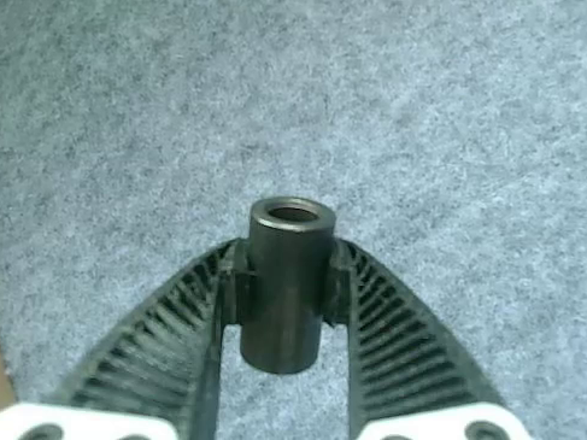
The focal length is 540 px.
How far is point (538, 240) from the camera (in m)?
0.174
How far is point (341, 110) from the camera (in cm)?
20.6
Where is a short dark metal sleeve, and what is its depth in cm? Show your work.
Location: (291, 246)
Edge pixels: (252, 282), (323, 289)
Size in pixels = √((323 - 252)² + (289 - 282)²) = 71 px
Actual size ≈ 1.5 cm
Depth = focal length · actual size / size in pixels = 540 · 1.5 / 71 = 11.4 cm
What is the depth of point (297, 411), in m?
0.181
